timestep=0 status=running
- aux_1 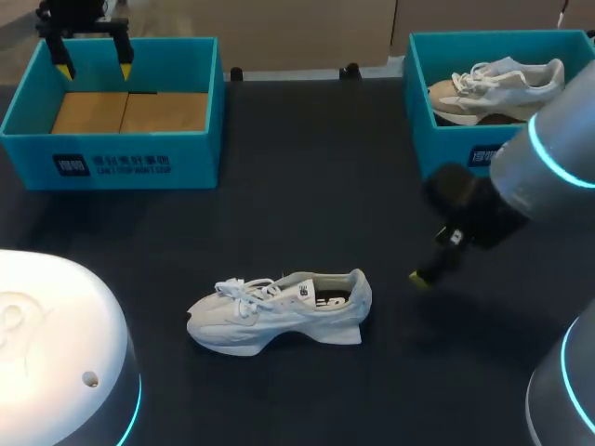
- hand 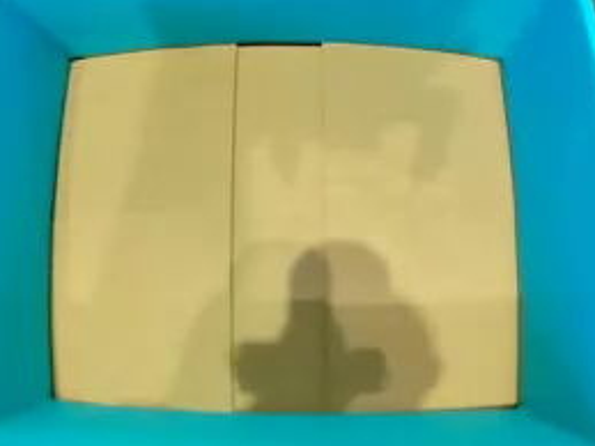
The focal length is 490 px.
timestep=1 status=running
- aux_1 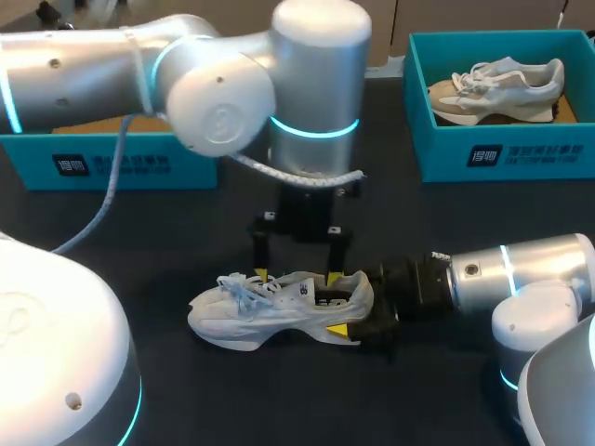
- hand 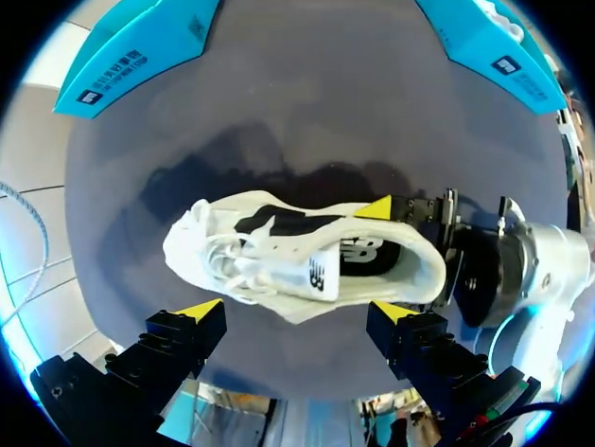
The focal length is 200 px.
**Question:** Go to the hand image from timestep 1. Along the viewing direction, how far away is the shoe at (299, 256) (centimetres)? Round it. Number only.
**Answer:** 13

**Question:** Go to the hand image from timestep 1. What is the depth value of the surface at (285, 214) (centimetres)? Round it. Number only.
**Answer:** 18

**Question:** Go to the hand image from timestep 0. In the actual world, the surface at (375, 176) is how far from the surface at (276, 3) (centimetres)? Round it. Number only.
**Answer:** 14

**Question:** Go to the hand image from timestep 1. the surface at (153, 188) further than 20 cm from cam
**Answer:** yes

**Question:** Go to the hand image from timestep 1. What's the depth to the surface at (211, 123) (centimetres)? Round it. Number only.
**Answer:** 22

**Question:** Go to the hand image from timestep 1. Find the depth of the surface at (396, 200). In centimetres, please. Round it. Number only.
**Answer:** 16

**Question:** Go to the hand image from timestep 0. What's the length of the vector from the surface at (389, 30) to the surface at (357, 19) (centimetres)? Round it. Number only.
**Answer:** 3

